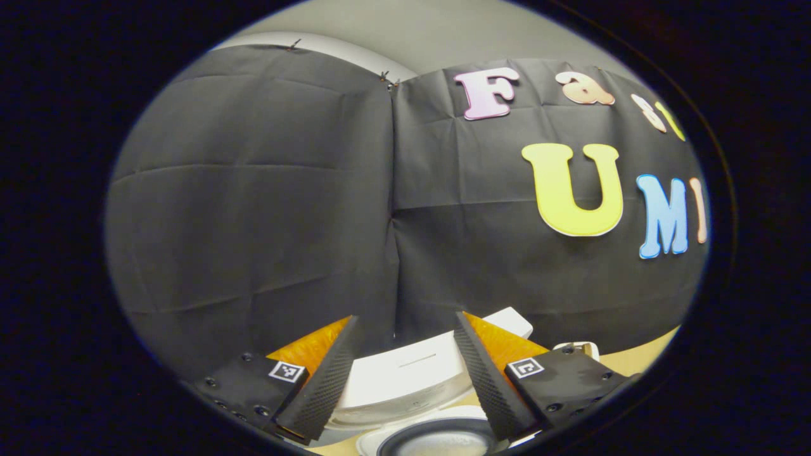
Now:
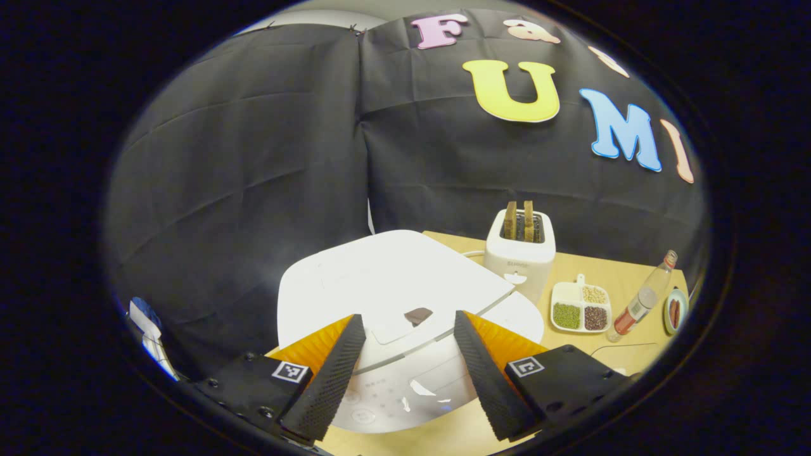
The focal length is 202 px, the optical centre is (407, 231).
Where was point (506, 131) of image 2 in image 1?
[565, 247]
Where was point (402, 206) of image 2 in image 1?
[434, 322]
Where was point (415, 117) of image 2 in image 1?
[462, 225]
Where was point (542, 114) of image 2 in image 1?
[606, 224]
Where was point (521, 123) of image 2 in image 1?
[583, 237]
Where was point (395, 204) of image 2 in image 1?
[426, 325]
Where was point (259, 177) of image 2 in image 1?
[269, 281]
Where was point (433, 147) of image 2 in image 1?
[481, 264]
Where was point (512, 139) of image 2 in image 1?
[569, 257]
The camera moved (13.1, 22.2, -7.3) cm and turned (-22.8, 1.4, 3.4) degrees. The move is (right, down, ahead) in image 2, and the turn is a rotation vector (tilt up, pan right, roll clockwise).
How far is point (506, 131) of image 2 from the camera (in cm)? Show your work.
In image 1: (565, 247)
Lens distortion: too large to triangulate
Depth ≈ 54.4 cm
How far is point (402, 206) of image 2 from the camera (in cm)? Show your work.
In image 1: (434, 322)
Lens distortion: too large to triangulate
Depth ≈ 91.6 cm
